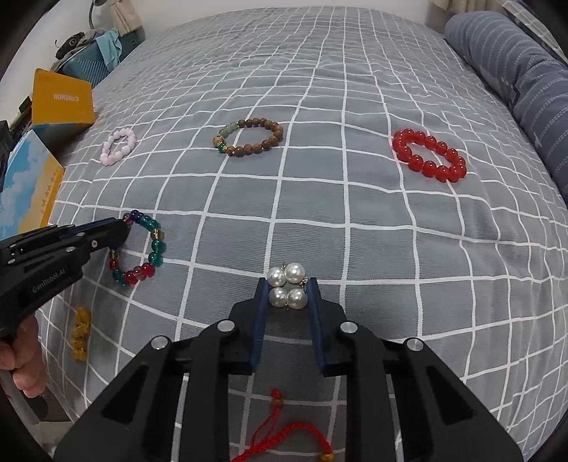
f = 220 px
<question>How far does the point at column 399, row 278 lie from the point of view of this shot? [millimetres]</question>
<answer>122</answer>
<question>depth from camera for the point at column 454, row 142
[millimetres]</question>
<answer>181</answer>
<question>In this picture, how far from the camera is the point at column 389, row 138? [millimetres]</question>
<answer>183</answer>
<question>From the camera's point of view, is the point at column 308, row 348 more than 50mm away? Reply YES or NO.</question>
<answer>YES</answer>
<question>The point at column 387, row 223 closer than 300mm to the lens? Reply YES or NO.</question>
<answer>YES</answer>
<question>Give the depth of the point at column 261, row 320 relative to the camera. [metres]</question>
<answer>0.084</answer>
